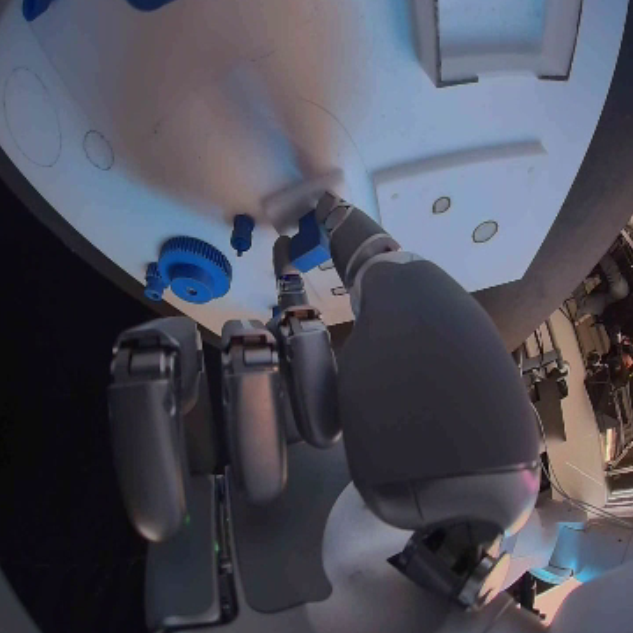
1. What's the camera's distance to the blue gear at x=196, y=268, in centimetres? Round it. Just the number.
17
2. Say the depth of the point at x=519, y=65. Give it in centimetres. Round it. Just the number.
5
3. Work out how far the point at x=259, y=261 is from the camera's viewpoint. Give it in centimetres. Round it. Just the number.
19
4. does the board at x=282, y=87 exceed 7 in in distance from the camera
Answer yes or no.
No.
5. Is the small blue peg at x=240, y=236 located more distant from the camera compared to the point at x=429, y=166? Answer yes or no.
Yes.
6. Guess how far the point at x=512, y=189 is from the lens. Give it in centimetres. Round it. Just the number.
11
